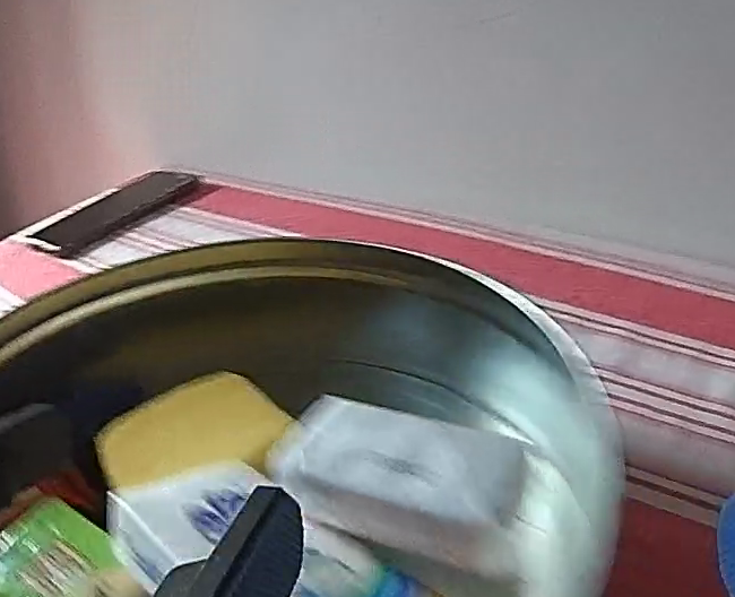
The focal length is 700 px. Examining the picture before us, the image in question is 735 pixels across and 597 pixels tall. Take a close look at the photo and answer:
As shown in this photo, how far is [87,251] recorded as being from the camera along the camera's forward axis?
463mm

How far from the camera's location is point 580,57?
1.236ft

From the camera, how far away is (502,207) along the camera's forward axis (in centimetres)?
45.7

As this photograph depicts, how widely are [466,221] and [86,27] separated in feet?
1.584

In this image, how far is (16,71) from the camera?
0.792m

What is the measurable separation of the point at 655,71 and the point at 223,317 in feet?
0.869

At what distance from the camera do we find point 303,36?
497mm

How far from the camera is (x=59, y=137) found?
2.573 ft

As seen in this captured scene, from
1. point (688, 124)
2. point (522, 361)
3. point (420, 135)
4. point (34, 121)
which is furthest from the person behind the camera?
point (34, 121)

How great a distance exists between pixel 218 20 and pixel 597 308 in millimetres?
393

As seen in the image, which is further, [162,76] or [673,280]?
[162,76]

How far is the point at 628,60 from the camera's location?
0.360 metres

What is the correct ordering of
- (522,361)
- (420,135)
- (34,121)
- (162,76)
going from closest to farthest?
(522,361)
(420,135)
(162,76)
(34,121)

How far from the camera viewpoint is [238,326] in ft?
0.942

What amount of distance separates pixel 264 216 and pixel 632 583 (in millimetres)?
376

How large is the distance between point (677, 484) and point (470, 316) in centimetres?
9.8

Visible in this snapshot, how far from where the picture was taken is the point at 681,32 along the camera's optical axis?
13.09 inches

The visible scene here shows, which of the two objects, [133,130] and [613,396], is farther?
[133,130]

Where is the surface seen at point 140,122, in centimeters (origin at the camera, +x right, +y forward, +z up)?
(-23.4, 66.6, 17.4)

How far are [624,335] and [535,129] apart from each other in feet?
0.519

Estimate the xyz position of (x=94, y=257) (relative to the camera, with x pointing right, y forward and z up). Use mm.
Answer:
(-188, 451, 28)

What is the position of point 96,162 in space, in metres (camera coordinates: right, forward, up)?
(-0.316, 0.752, 0.154)
